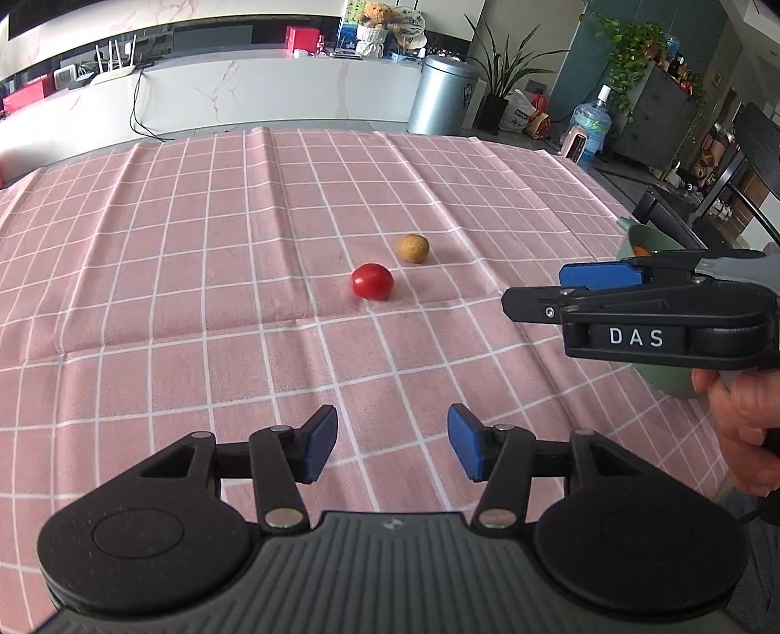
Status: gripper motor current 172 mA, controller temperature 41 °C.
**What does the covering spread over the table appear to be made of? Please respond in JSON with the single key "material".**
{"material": "fabric"}

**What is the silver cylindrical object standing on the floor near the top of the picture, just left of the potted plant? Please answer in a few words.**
A metal trash can.

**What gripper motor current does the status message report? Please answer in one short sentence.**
The reported gripper motor current is 172 mA.

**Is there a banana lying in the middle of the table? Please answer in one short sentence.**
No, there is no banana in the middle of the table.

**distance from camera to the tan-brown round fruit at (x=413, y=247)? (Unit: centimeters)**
29.4 cm.

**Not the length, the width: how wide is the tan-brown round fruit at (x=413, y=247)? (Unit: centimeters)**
2.8 cm.

